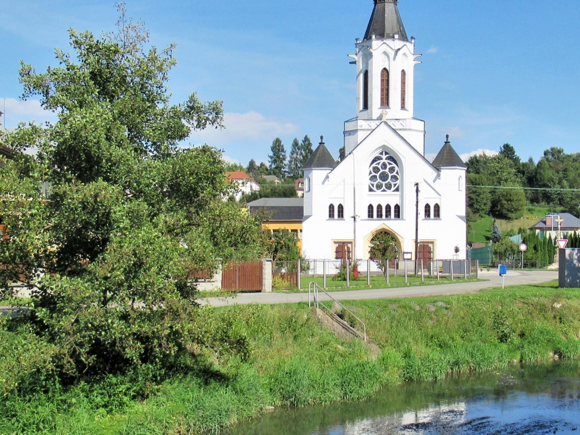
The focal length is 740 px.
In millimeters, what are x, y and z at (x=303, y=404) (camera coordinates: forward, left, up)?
(18921, -360, -4848)

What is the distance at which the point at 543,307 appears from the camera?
97.5 ft

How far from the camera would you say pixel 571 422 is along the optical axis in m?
16.9

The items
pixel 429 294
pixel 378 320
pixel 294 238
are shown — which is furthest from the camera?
pixel 294 238

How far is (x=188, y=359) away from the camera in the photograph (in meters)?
17.6

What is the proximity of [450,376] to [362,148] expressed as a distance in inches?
1602

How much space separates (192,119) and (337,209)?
4594 cm

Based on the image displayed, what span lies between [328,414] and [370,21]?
54.5 meters

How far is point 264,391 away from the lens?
1838 cm

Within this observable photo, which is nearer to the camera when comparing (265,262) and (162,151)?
(162,151)

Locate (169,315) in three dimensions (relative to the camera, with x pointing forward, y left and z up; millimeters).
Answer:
(14959, 2409, -1990)

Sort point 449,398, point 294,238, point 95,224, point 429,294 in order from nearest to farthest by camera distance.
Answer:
point 95,224
point 449,398
point 429,294
point 294,238

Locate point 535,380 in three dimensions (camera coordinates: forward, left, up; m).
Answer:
(22.62, -7.73, -5.12)

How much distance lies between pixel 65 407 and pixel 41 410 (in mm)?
549

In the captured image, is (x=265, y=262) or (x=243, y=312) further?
(x=265, y=262)

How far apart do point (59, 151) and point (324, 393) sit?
30.4 feet

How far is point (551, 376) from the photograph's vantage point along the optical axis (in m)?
23.3

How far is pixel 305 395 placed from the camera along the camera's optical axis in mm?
18994

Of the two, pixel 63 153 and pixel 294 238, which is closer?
pixel 63 153

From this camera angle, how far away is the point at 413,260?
185 ft

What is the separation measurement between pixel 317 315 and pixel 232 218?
29.0 feet

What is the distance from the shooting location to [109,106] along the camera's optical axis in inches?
632

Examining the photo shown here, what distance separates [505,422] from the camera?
16.9 m
